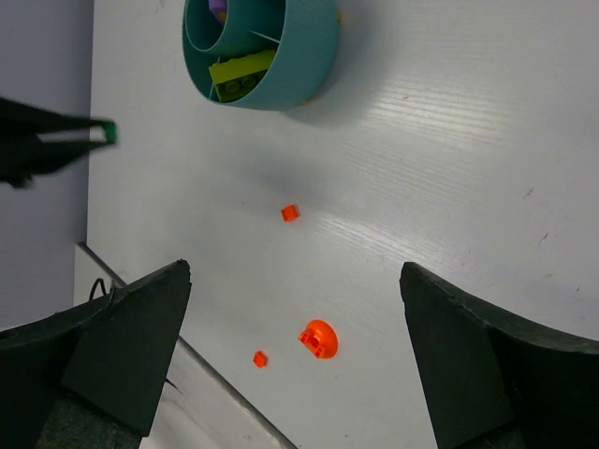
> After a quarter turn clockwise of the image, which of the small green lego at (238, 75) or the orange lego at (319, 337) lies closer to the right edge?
the small green lego
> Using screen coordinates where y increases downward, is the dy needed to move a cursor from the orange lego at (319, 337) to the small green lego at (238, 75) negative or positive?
negative
